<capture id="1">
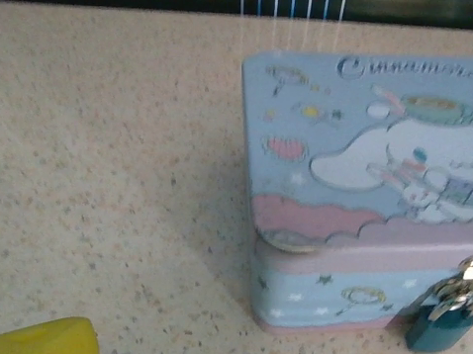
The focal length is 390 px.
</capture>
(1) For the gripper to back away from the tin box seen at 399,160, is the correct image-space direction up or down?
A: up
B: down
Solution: B
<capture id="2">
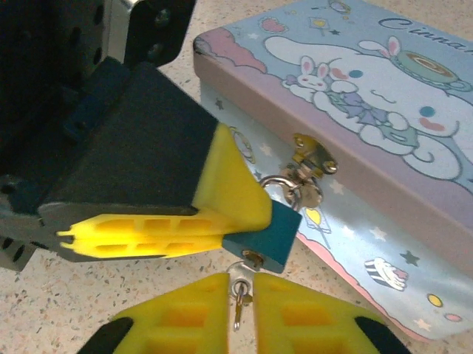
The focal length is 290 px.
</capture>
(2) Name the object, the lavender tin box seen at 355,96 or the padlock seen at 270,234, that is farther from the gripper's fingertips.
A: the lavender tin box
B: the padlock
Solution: A
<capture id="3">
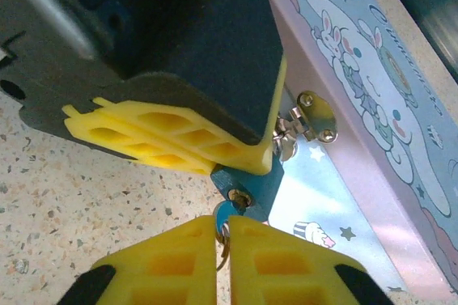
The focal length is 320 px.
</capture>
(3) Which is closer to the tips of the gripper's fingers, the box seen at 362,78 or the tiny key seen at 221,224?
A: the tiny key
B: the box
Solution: A
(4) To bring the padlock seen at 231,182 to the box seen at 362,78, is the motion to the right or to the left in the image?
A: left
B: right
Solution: B
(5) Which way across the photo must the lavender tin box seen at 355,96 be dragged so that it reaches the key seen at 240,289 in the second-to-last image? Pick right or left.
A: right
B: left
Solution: B
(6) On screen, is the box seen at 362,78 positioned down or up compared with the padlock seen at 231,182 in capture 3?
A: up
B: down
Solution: A
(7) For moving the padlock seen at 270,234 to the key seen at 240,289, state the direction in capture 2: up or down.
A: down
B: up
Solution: A
